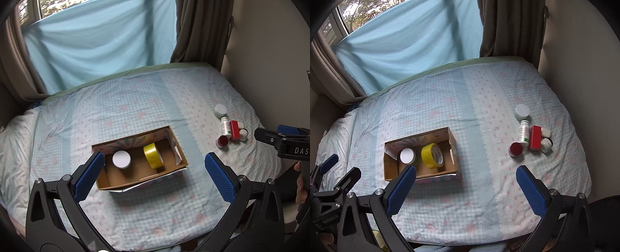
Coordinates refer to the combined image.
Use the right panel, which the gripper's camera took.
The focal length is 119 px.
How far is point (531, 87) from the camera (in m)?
0.575
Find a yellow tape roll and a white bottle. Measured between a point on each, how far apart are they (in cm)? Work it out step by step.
Yellow tape roll: pixel (433, 156), depth ≈ 43.1 cm
White bottle: pixel (523, 133), depth ≈ 44.0 cm
Gap in the image plane ≈ 36.8 cm
Depth gap = 44.0 - 43.1 = 0.9 cm
Distance = √(gap in the image plane² + depth gap²) = √(36.8² + 0.9²) = 36.8 cm
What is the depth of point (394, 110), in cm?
65.1
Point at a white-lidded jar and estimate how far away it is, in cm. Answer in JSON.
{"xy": [407, 155], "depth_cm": 45.7}
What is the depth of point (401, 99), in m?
0.679
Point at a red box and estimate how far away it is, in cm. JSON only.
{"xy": [535, 138], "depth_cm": 43.0}
